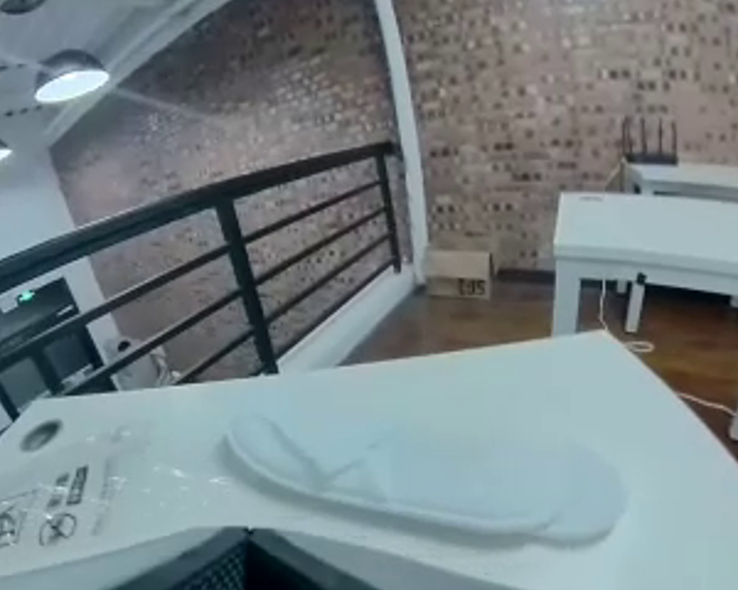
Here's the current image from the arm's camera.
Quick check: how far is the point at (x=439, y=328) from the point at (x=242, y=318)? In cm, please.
244 centimetres.
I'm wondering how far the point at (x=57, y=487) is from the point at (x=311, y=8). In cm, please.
297 centimetres.
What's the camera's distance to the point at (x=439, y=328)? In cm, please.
211 centimetres.
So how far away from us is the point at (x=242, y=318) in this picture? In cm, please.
383 centimetres.
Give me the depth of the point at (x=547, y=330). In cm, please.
195 centimetres.
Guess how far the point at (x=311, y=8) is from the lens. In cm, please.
228 centimetres.
